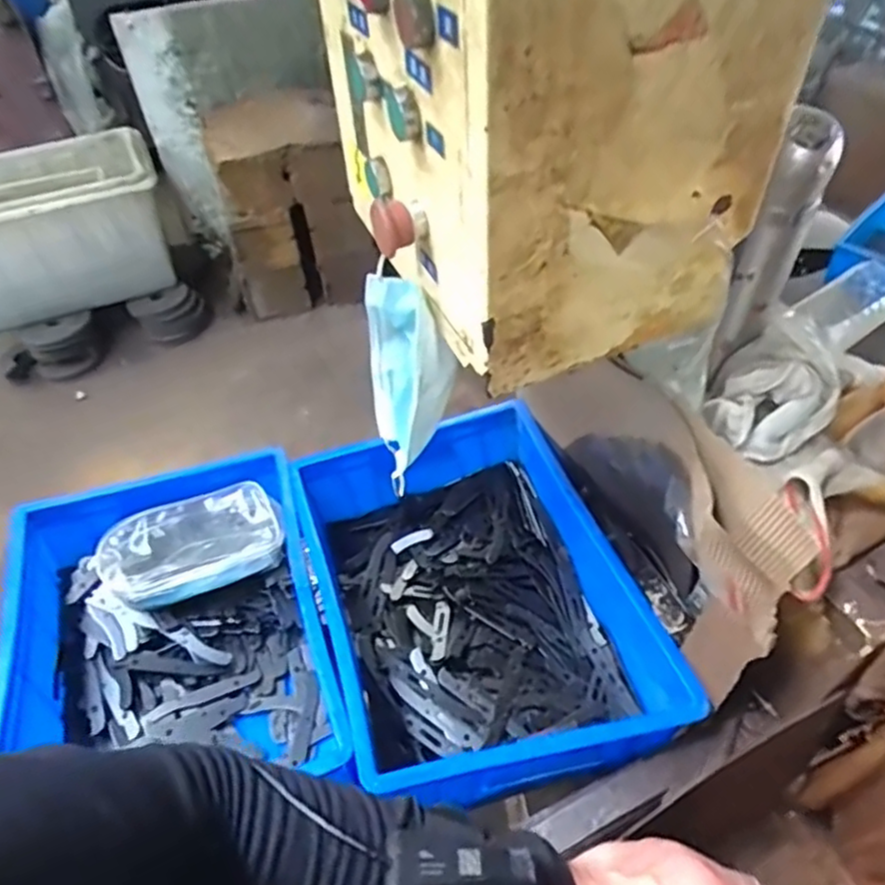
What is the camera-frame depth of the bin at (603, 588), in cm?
70.5
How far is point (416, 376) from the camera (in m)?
0.510
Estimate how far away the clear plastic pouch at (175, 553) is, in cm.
75.5
